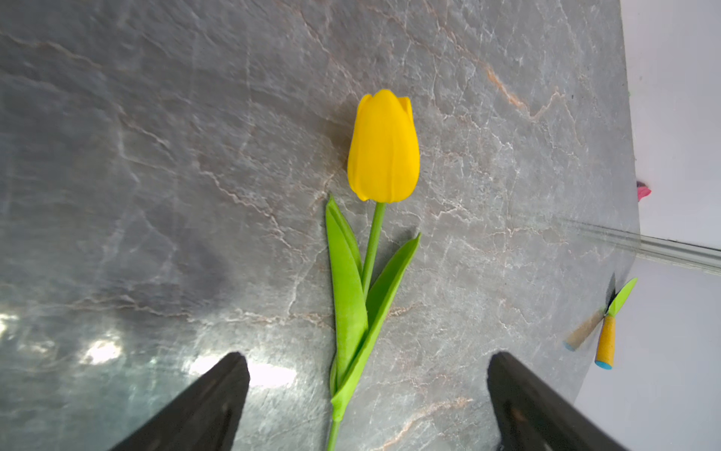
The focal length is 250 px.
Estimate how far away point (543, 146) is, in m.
0.233
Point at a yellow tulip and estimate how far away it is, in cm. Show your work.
Pixel: (384, 158)
Opposite edges: (351, 143), (418, 148)
Apparent size = √((418 − 351)² + (148 − 143)²) = 67 px
True size ≈ 2.8 cm
Depth = focal length × true size ÷ apparent size = 250 × 2.8 ÷ 67 = 10.4 cm
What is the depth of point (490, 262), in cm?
22.4
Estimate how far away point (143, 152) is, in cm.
8.5
